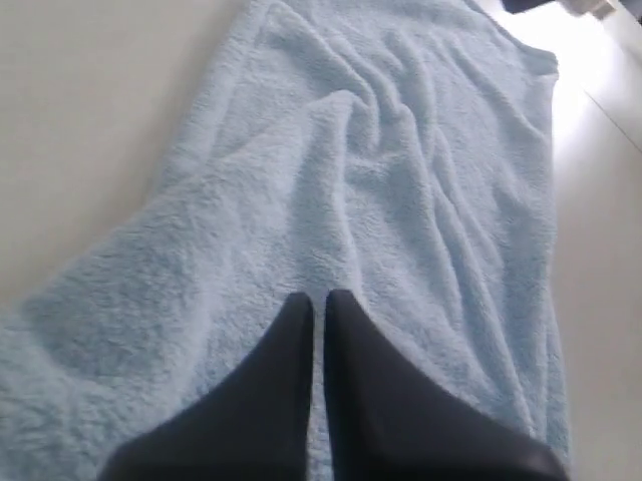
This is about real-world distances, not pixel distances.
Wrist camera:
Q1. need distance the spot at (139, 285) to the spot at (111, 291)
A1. 10 mm

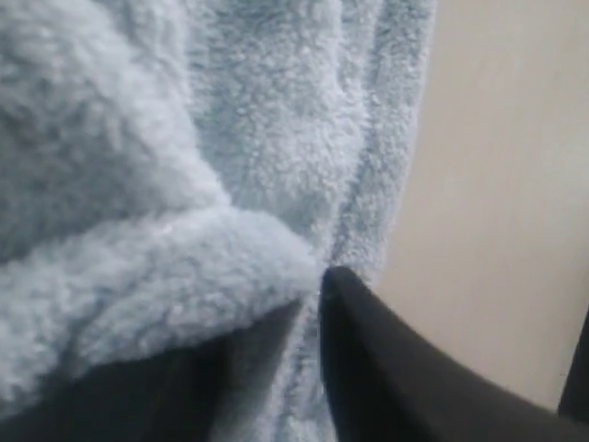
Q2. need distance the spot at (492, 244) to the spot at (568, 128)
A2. 58 mm

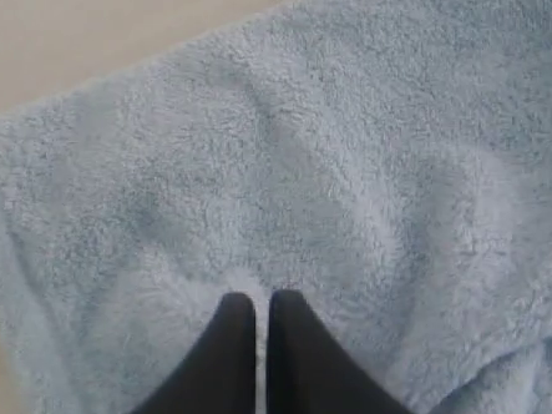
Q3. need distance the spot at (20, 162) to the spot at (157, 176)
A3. 66 mm

